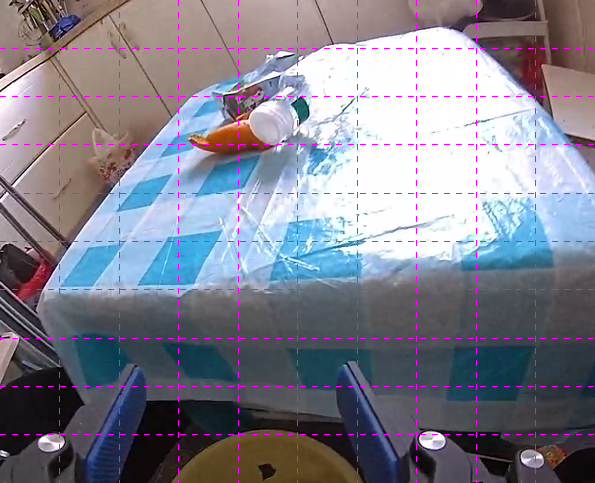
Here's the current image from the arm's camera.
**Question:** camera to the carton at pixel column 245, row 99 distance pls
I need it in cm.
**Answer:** 43.3 cm

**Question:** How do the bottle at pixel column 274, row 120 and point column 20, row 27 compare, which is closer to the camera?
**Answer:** the bottle at pixel column 274, row 120

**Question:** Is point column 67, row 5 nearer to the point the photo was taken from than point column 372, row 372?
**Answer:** nope

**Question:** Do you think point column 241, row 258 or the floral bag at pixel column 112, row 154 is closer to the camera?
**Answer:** point column 241, row 258

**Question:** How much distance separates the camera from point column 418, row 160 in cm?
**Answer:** 26.3 cm

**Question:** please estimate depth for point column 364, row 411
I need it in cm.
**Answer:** 9.0 cm

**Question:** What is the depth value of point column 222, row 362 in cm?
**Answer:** 27.1 cm

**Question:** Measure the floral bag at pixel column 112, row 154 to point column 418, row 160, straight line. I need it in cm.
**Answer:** 135.3 cm

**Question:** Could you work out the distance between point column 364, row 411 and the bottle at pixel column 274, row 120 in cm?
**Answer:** 28.0 cm

